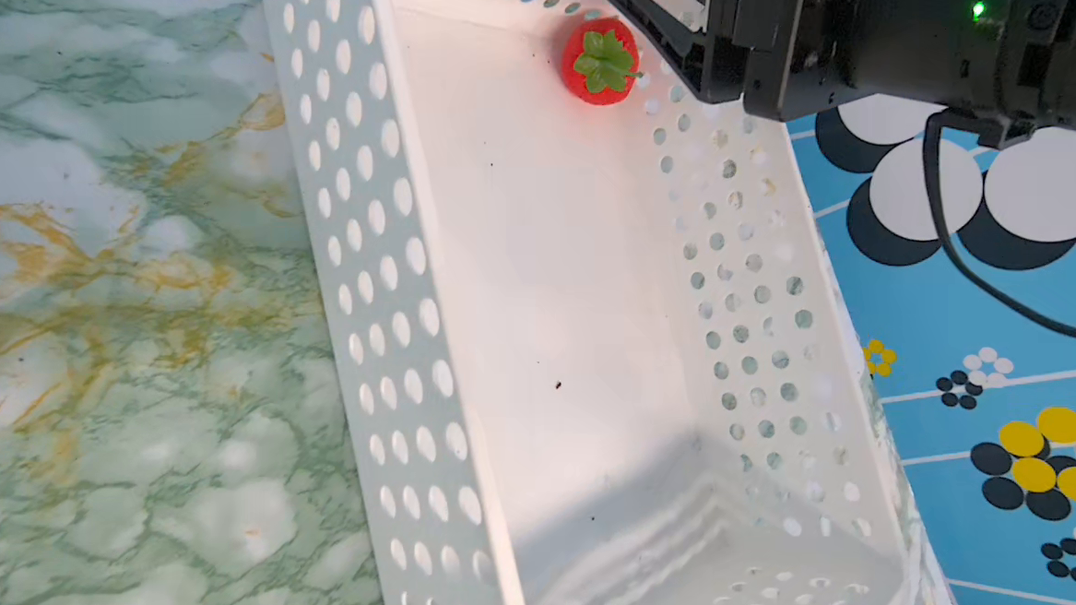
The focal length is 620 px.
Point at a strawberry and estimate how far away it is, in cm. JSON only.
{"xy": [597, 65], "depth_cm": 30.5}
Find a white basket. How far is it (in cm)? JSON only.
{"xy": [584, 307], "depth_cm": 29.3}
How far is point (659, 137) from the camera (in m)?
0.330
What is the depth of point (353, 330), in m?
0.187
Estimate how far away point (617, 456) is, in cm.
28.6
